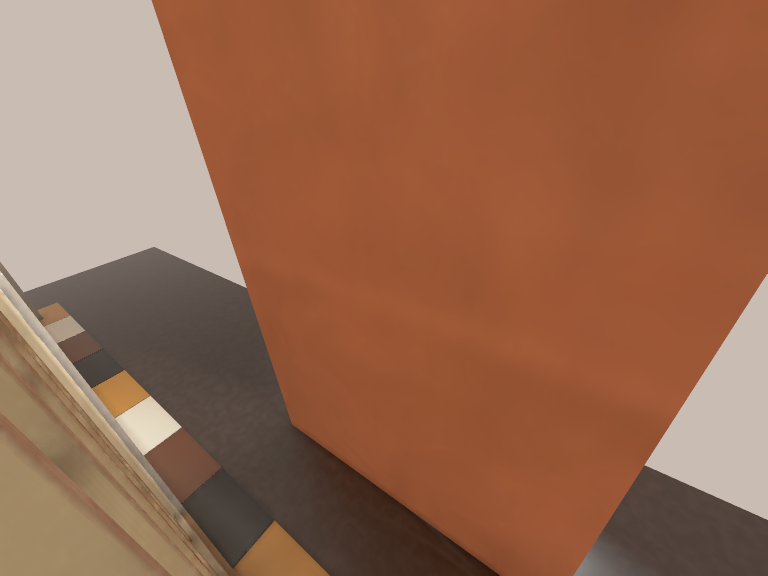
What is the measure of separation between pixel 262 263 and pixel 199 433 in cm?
120.5

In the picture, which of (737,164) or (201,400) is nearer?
(737,164)

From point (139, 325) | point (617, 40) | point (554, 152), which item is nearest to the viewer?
point (617, 40)

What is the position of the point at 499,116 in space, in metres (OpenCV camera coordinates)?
(0.177, -0.263, 0.496)

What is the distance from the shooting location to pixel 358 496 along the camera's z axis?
56.08 inches

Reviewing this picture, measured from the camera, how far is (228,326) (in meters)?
2.552

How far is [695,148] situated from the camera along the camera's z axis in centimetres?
39.0

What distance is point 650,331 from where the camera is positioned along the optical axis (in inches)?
20.11

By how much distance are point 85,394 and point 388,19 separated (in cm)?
128.7

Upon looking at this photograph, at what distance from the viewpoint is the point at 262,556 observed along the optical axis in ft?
4.114

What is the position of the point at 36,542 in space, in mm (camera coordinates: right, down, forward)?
(-191, 140, 178)

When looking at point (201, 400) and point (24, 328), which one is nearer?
point (24, 328)

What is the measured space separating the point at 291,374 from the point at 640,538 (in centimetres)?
152.1

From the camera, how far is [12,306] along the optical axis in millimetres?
806

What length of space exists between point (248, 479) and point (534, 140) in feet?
5.743

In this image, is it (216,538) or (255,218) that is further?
(216,538)

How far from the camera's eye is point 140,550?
0.242 m

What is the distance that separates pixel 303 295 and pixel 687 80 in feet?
3.183

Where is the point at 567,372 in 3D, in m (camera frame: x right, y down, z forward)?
(0.358, 0.165, 0.630)

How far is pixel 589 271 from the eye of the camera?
0.523m

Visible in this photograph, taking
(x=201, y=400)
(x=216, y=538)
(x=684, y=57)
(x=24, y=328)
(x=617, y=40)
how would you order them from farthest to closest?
(x=201, y=400), (x=216, y=538), (x=24, y=328), (x=617, y=40), (x=684, y=57)

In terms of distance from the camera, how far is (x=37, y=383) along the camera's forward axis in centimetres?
46.5

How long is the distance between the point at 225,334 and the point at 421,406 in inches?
78.65
